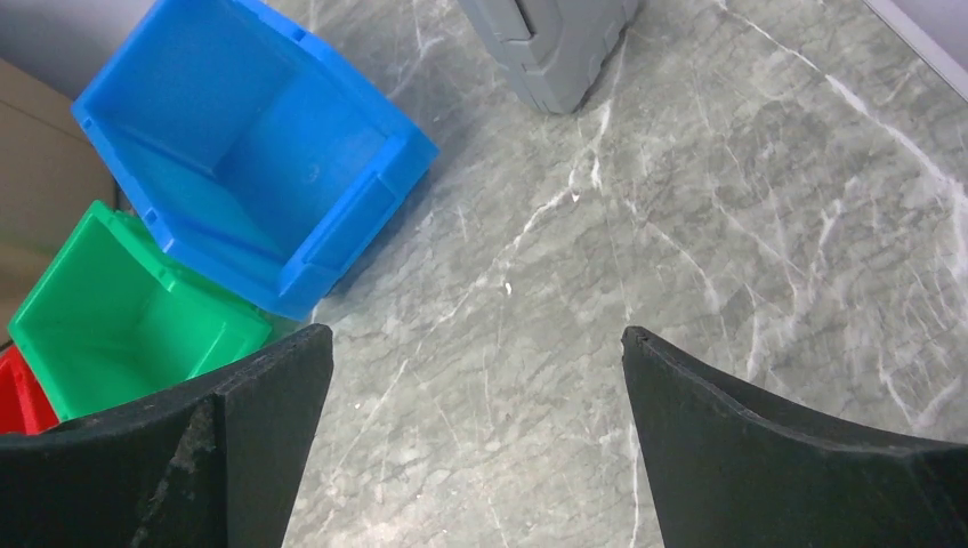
As viewed by the camera, the green plastic bin at column 126, row 325 sits, relative to the gripper fingers, on the left.
To bring the red plastic bin at column 29, row 417 to the horizontal middle of the image, push it to the right.
Along the image's vertical axis, the red plastic bin at column 29, row 417 is displaced from the green plastic bin at column 126, row 325 in this direction: down.
